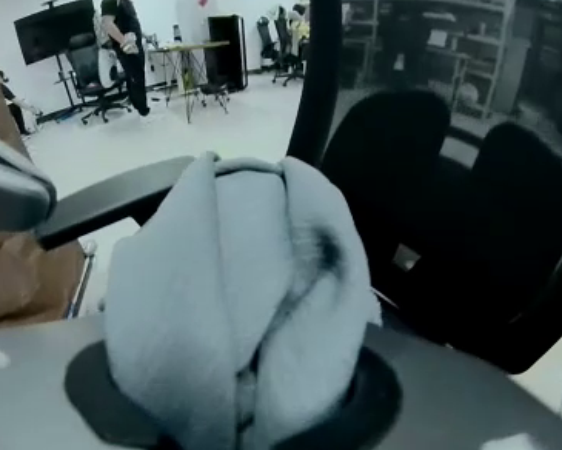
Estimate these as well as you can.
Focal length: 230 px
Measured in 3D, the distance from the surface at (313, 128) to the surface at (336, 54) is 10.6 centimeters.
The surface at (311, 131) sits 30.9 centimeters from the camera.
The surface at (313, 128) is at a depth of 30.6 centimeters.
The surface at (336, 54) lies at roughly 25.6 centimeters from the camera.
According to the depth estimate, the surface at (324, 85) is 27.7 centimeters from the camera.
